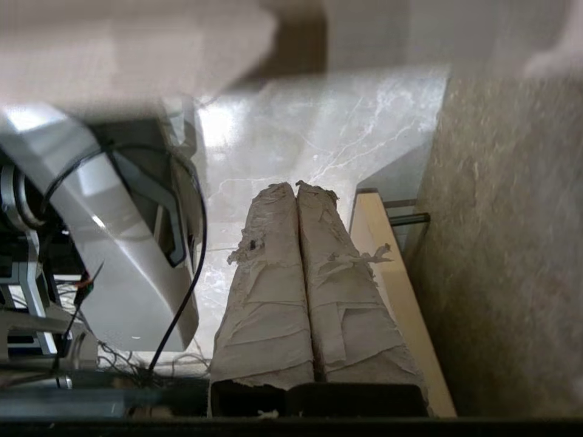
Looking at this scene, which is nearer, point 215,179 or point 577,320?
point 577,320

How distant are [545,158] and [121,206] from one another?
18.90 inches

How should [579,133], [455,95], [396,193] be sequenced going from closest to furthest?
1. [579,133]
2. [455,95]
3. [396,193]

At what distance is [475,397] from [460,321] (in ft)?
0.40

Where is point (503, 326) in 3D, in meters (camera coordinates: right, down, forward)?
(0.285, 0.146, 0.548)

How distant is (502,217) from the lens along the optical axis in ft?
1.73

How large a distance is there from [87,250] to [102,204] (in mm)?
86

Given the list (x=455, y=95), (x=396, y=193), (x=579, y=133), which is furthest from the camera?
(x=396, y=193)

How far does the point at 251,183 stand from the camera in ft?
2.40

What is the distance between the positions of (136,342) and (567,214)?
65.2cm

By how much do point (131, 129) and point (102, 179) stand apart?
7.3 centimetres

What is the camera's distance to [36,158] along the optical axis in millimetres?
383

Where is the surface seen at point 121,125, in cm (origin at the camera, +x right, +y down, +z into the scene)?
(-20.2, -11.0, 44.5)

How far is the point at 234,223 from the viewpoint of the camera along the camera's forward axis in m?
0.81

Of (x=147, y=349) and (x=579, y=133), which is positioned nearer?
(x=579, y=133)

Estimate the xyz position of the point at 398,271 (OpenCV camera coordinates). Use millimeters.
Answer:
(174, 87, 659)

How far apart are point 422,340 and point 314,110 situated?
390 millimetres

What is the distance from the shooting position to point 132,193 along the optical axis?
1.549 ft

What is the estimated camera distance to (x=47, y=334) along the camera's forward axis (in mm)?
615

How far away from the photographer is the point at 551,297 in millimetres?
443

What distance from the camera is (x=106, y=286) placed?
555 millimetres

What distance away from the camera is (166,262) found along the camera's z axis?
0.56 m
